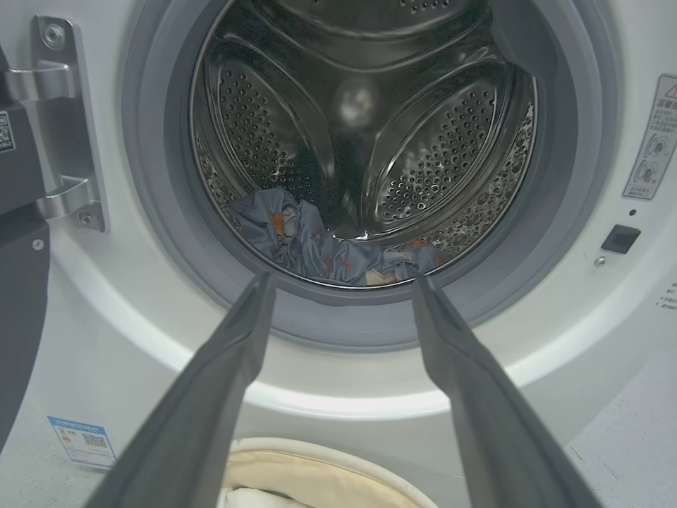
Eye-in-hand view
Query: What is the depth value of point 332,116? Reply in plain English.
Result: It's 21.6 inches away.
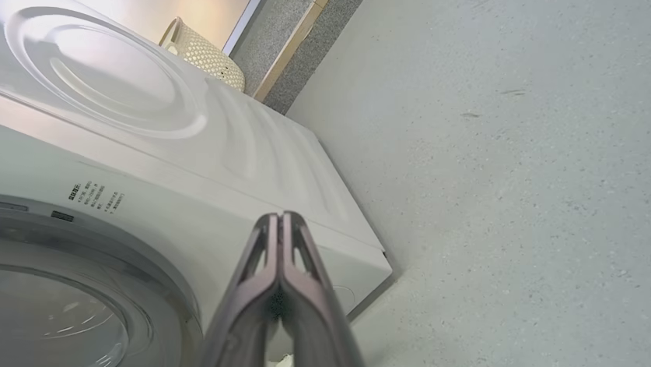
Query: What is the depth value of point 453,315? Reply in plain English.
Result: It's 21.9 inches away.
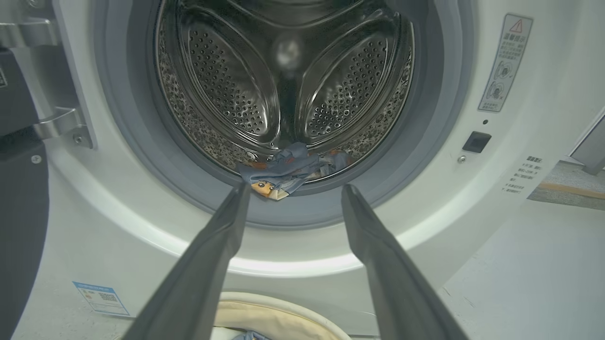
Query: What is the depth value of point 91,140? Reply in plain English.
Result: It's 9.1 inches away.
